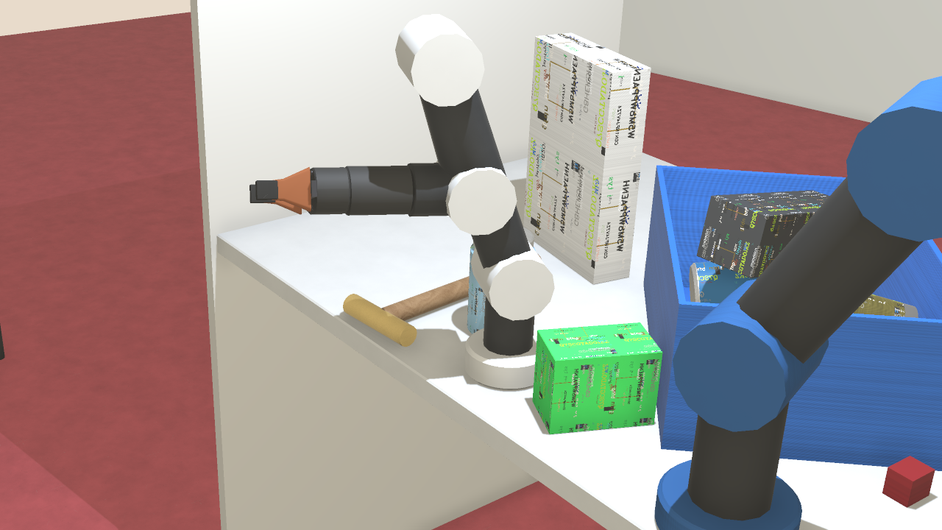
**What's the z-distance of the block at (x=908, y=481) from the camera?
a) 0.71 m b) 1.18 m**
b) 1.18 m

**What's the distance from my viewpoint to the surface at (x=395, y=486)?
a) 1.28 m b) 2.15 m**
b) 2.15 m

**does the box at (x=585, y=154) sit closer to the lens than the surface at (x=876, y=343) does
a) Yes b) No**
b) No

